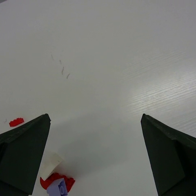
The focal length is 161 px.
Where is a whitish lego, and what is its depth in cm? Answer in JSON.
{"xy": [51, 161], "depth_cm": 31.5}
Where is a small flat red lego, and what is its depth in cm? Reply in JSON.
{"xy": [16, 121], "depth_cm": 33.5}
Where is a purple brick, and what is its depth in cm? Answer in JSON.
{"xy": [60, 189], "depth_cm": 27.5}
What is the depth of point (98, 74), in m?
0.339
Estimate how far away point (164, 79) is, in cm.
32.5
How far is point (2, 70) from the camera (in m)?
0.361
